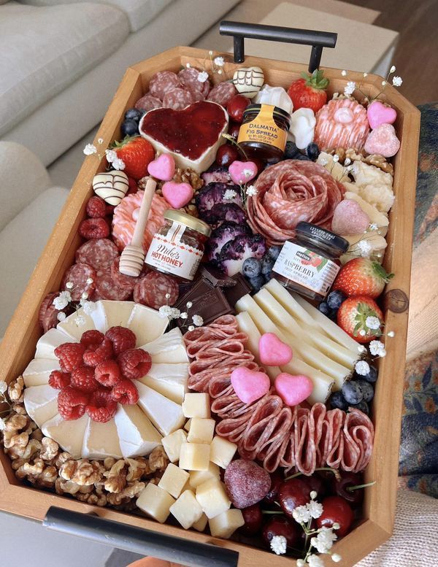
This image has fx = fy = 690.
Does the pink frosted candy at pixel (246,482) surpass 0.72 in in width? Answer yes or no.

Yes.

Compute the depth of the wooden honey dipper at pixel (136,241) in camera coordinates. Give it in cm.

Around 51.4 cm.

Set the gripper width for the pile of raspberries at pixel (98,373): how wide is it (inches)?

Around 2.7 in.

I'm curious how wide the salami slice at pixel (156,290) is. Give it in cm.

Around 3.3 cm.

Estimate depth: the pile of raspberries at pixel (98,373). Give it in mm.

Around 454 mm.

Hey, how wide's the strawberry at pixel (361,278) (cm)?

Around 2.6 cm.

